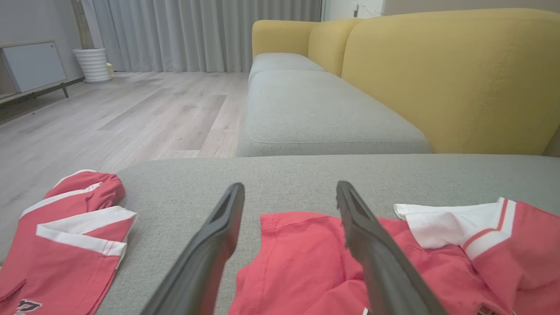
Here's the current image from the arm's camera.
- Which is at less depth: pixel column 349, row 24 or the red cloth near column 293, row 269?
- The red cloth near column 293, row 269.
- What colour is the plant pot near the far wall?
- White
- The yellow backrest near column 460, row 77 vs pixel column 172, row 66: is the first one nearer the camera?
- Yes.
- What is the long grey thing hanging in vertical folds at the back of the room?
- It is a curtain.
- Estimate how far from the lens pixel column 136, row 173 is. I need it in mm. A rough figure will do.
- Approximately 422 millimetres.
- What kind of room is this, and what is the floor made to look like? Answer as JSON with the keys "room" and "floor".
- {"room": "living room", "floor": "pale wood"}
